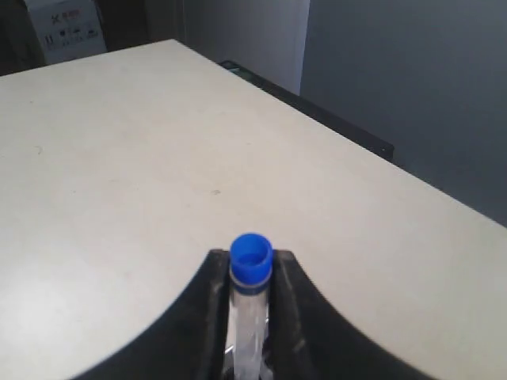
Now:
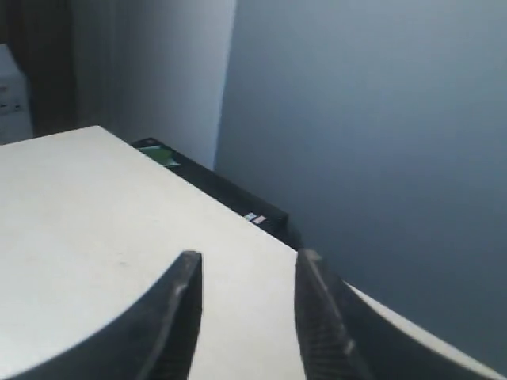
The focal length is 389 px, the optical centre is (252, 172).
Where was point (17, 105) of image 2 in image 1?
[91, 30]
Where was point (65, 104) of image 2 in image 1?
[137, 31]
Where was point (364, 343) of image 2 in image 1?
on the gripper
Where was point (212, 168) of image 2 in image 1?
[298, 93]
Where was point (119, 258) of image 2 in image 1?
[212, 186]
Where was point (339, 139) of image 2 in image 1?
[478, 43]
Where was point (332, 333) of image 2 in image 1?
on the gripper
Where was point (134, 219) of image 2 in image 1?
[225, 142]
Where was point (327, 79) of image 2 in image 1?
out of view
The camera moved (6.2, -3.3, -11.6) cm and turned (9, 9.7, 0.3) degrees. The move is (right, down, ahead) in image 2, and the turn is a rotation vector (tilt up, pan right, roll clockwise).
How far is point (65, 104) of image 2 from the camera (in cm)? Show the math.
In image 1: (137, 31)
Lens distortion: small
Corrected for the turn = (137, 31) rotated by (-9, -9.7, -0.3) degrees = (67, 91)
Shift in y = 91 - 104 = -13 px
Pixels from centre = 91 - 172 = -81 px
Depth = (focal length · move down - pixels from centre · move ahead) / shift = (389 · (-3.3) - (-81) · (-11.6)) / (-13) = (-1283.7 - 939.6) / (-13) = -2223.3 / (-13) = 171.0 cm
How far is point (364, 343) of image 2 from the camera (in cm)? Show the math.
In image 1: it moves with the camera, so can't triangulate
Depth by eye ≈ 7.1 cm
